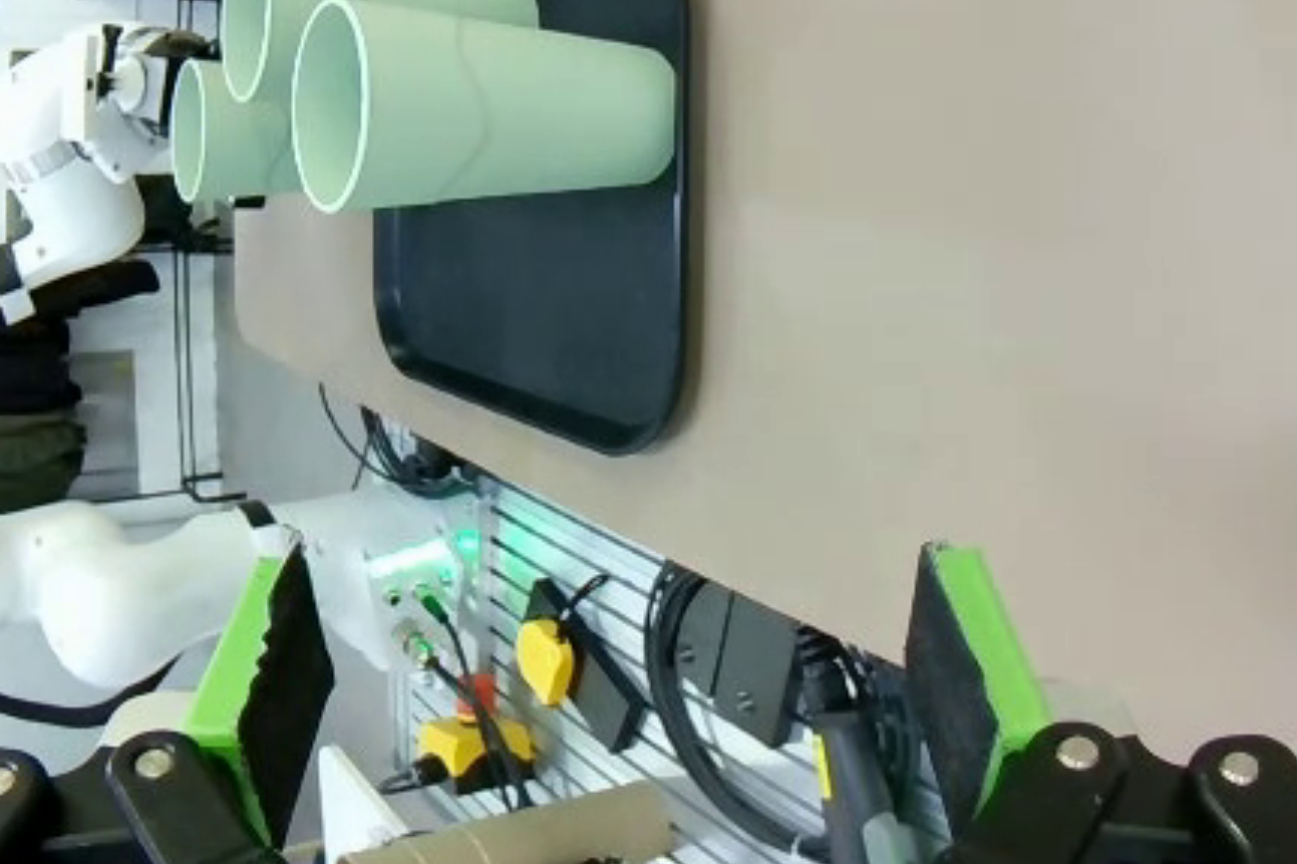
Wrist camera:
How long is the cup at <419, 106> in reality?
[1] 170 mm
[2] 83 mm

1

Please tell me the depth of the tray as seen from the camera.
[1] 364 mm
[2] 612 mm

2

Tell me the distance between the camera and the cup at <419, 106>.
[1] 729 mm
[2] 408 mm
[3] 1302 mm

2

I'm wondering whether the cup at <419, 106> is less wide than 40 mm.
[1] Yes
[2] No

2

